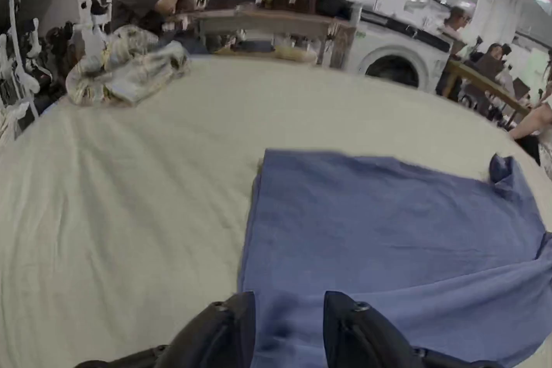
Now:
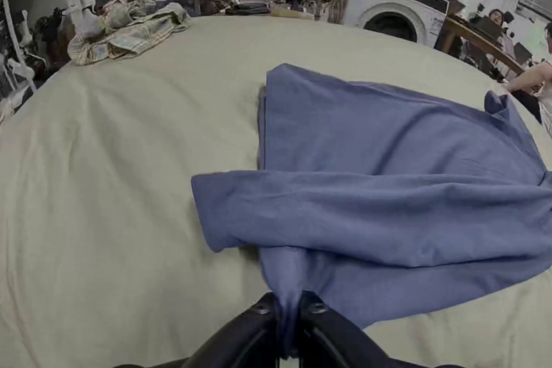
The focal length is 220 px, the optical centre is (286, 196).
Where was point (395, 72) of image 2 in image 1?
[399, 138]
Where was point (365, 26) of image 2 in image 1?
[367, 69]
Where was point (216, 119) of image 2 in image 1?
[206, 217]
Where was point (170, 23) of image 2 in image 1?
[169, 67]
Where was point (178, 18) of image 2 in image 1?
[178, 61]
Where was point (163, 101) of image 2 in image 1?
[153, 181]
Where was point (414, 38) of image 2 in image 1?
[415, 82]
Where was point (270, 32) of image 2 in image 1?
[271, 85]
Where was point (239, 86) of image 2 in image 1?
[233, 168]
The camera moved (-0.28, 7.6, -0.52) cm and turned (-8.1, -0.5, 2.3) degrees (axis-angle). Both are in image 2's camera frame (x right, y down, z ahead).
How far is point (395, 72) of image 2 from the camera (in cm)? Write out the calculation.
In image 1: (399, 138)
Lens distortion: too large to triangulate
Estimated depth: about 36.2 cm
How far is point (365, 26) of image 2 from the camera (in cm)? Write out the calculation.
In image 1: (367, 69)
Lens distortion: too large to triangulate
Estimated depth: about 92.0 cm
